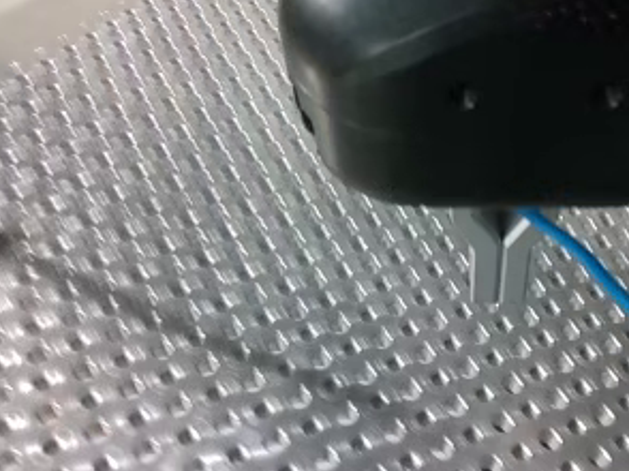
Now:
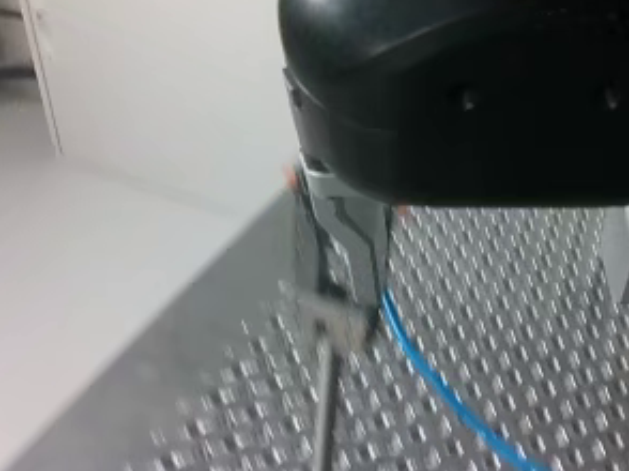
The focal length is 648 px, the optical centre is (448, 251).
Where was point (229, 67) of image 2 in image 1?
out of view
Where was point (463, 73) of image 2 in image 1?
on the gripper
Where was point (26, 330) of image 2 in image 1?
out of view
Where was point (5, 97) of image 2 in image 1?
out of view
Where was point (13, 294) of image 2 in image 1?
out of view
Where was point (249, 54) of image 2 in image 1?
out of view
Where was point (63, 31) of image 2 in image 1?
out of view
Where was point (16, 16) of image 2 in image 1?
out of view
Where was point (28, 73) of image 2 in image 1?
out of view
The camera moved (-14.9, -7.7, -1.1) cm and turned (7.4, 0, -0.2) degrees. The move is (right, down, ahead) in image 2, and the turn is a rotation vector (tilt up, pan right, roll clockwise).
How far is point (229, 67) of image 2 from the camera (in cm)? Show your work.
Same point in image 1: out of view, so can't triangulate
Estimated depth: about 131.9 cm
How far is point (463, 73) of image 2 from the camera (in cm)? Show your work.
Same point in image 1: it moves with the camera, so can't triangulate
Estimated depth: about 7.7 cm
